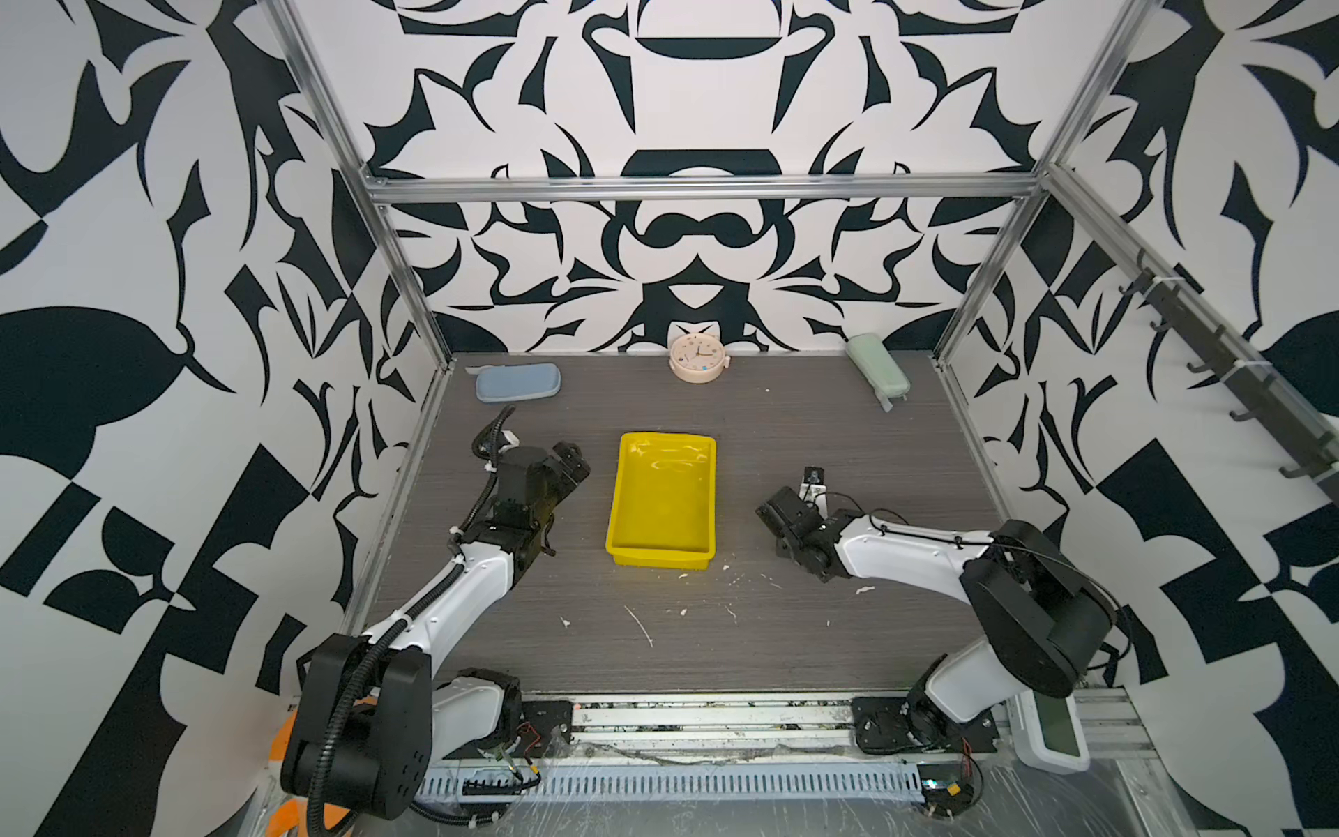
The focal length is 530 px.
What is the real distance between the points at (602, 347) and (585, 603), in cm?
61.7
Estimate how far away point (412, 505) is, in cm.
100.4
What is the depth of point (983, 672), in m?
0.55
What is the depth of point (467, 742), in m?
0.58
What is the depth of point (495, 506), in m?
0.67
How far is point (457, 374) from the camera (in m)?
1.21
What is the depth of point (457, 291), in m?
1.14
